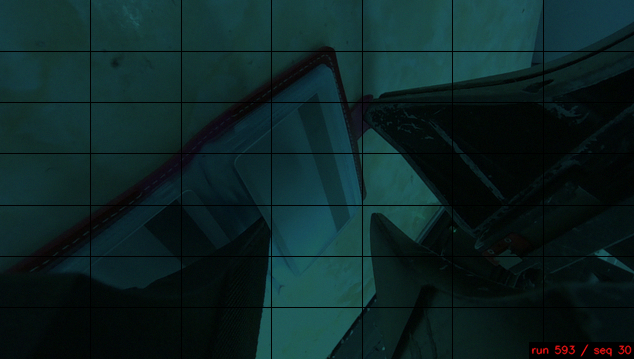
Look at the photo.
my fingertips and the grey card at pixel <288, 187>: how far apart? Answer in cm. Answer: About 2.2 cm.
